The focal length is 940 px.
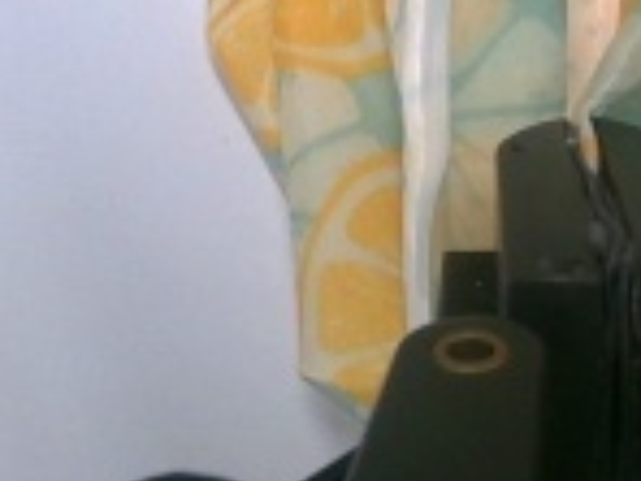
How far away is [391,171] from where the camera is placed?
0.327ft

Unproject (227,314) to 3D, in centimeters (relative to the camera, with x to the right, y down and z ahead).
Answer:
(-1.2, 1.0, 14.1)

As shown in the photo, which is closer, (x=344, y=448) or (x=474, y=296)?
(x=474, y=296)

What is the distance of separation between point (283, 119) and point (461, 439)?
0.07 metres

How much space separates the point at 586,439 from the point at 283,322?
6.8 cm

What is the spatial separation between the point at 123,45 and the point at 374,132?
0.07m

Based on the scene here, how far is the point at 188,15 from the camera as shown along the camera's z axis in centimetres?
15.8

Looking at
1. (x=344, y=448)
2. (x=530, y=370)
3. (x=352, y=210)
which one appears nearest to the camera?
(x=530, y=370)

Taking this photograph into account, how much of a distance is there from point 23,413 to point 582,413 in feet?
0.31

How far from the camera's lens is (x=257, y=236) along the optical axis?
14.3 cm

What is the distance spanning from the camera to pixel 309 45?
125 mm

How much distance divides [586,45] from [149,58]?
0.09 meters

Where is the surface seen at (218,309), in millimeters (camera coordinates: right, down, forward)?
(-14, 10, 142)

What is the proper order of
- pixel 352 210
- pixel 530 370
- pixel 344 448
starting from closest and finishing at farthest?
pixel 530 370 → pixel 352 210 → pixel 344 448

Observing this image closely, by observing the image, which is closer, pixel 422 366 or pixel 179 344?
pixel 422 366

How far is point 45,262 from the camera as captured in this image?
5.99 inches

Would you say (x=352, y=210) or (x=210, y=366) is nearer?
(x=352, y=210)

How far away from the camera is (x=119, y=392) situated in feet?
0.47

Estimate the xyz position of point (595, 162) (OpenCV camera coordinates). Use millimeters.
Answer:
(27, -8, 90)

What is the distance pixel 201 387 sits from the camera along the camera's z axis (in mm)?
139

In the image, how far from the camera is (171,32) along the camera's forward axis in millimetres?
158

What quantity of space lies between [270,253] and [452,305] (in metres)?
0.06

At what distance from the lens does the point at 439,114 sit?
0.311ft
